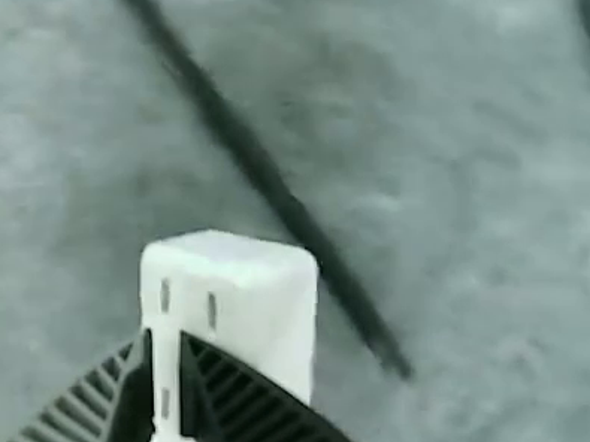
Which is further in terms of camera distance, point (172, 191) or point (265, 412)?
point (172, 191)

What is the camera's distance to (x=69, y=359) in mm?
150

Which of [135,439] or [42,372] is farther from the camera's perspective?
[42,372]

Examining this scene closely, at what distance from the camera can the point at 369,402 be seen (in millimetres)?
164

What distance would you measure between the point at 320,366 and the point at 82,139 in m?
0.075

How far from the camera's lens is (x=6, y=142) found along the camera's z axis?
0.136 meters

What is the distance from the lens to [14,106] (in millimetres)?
134

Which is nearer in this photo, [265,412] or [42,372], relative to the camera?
[265,412]

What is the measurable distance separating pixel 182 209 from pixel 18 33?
49 millimetres

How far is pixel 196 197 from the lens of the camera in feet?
0.478

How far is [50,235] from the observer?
14.2 cm

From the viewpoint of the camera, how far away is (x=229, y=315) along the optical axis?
0.122 meters

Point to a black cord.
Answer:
(248, 170)

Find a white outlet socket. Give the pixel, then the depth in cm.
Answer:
(230, 296), 12.2 cm

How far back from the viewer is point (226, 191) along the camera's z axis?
146 mm

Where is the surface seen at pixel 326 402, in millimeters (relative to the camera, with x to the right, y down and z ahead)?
(7, 43, 162)

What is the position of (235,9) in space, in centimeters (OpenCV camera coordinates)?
(-1.2, -4.3, 13.7)

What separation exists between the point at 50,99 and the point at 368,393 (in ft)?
0.324

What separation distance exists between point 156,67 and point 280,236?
45mm
